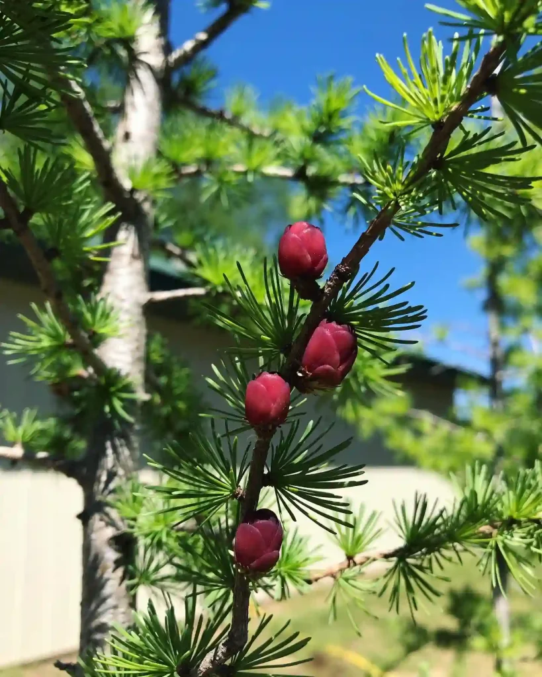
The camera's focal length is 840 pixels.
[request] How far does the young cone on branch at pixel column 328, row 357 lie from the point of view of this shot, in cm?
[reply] 15.0 centimetres.
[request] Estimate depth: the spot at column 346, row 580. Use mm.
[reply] 198 millimetres.
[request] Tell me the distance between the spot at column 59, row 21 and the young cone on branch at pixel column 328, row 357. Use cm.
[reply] 8.5 centimetres.
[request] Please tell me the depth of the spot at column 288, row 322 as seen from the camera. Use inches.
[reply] 6.4 inches.
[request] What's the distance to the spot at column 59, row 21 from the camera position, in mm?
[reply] 165 millimetres.
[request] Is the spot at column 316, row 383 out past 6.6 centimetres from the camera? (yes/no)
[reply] Yes.
